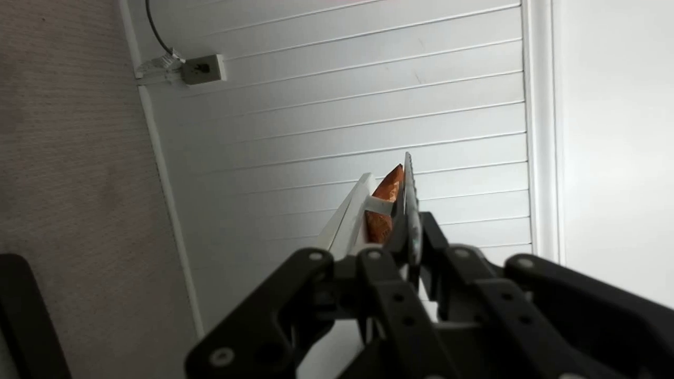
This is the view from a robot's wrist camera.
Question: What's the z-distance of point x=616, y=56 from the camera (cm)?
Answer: Roughly 99.3 cm.

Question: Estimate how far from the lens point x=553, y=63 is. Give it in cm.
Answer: It's about 101.2 cm away.

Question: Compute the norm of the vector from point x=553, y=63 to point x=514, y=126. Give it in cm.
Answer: Estimated: 18.4 cm.

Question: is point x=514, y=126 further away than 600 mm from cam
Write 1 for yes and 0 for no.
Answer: 1

